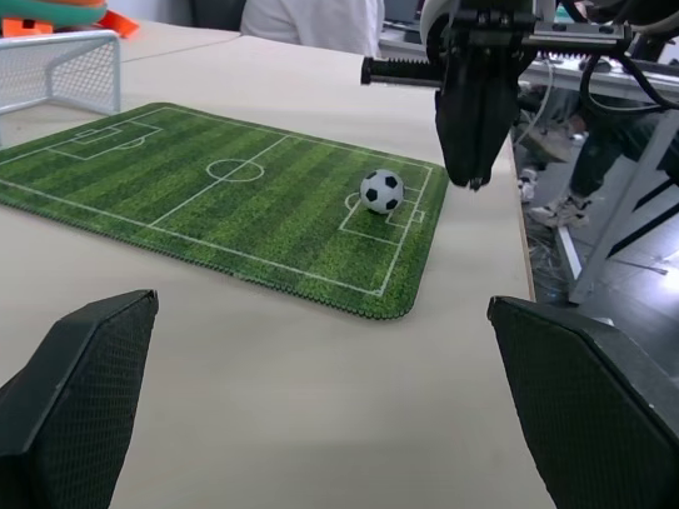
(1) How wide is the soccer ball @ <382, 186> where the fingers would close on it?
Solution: 2.2 cm
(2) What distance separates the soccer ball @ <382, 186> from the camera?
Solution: 25.1 cm
